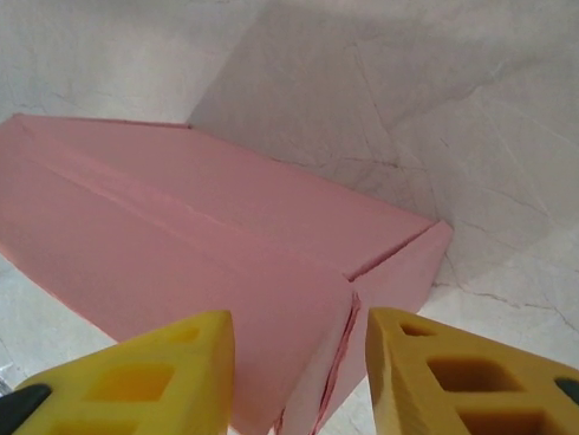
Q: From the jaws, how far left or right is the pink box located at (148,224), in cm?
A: left 4.2 cm
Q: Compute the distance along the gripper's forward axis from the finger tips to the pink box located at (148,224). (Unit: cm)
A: 4.2 cm
